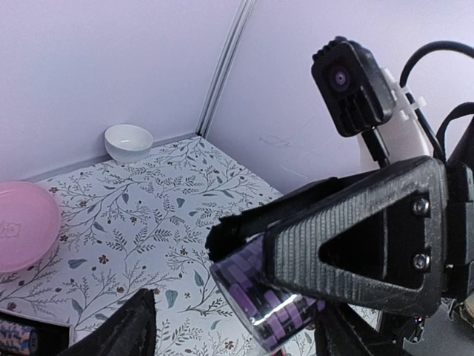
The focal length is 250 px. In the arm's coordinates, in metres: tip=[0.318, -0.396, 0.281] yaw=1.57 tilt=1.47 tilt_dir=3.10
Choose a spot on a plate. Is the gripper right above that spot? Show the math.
Plate: at (30, 215)
Where the gripper would land: (235, 302)
Gap right in the picture ≈ -0.285 m
Gap up in the picture ≈ 0.200 m
Picture right, in the arm's axes = (cos(yaw), sin(yaw)) = (cos(1.57), sin(1.57)) = (0.001, 1.000)
Picture up, in the arm's axes = (-sin(yaw), cos(yaw)) = (-1.000, 0.001)
Move = gap right · picture right + gap up · picture up = -0.285 · (0.001, 1.000) + 0.200 · (-1.000, 0.001) = (-0.200, -0.285) m
Goal = tip + move = (0.318, -0.396) + (-0.200, -0.285) = (0.118, -0.681) m
Length of the move = √((-0.200)² + (-0.285)²) = 0.348 m
Lined up (within 0.02 m)? 0.348 ≥ 0.02, so no
